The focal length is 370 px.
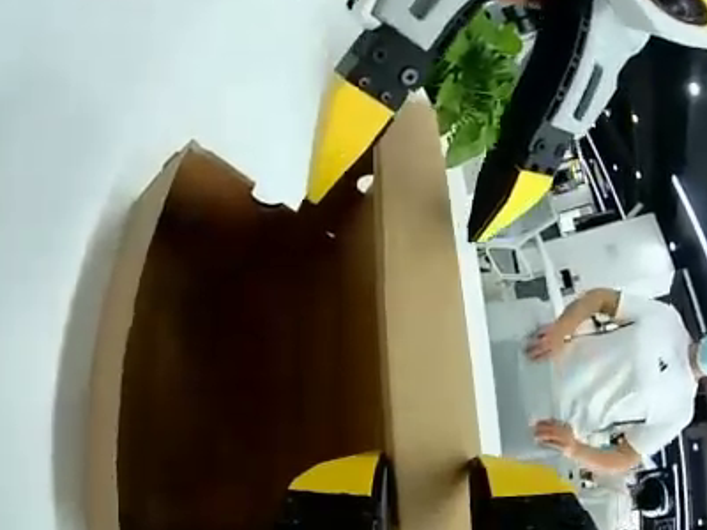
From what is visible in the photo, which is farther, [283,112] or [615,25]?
[283,112]

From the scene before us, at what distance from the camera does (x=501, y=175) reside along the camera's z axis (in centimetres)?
14.5

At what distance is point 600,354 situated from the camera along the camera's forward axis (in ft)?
2.88

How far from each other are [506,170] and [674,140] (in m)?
4.60

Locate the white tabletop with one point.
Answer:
(36, 126)

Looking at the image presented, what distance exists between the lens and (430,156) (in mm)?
166

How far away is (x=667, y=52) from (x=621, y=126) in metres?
1.93

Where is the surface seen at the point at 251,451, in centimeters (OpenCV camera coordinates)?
(-8.5, 14.5, 26.4)

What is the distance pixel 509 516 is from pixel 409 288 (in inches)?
3.20

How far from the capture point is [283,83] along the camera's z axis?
496 millimetres

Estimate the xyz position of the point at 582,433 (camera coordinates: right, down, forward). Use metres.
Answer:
(0.653, 0.491, 0.855)

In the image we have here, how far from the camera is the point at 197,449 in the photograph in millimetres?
248

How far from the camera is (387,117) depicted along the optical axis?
0.12 m

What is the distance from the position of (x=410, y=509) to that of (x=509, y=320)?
3.364 feet

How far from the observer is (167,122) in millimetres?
318

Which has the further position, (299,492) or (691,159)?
(691,159)

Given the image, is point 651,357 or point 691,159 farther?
point 691,159

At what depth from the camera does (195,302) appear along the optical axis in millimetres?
296
